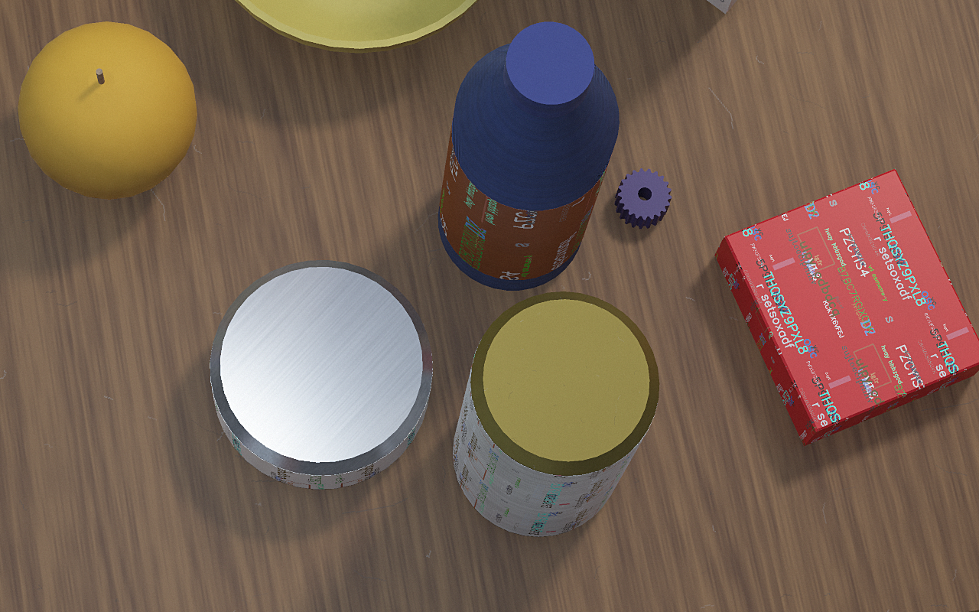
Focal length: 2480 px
So how far away from us is the can at pixel x=321, y=374 in this picture? I'd say 94.3 centimeters.
Kindly provide the distance between the bottle at pixel x=526, y=158 and the box at pixel x=850, y=306. Just about 17.6 centimeters.
how far between the spot at pixel x=285, y=477 and the can at pixel x=321, y=374 My estimate is 4.3 centimeters.
I'd like to know the distance between the spot at pixel x=630, y=112 and the spot at pixel x=108, y=480. About 25.9 centimeters apart.
Length of the straight line joining the spot at pixel x=861, y=343 and the spot at pixel x=636, y=212? That's roughly 10.4 centimeters.
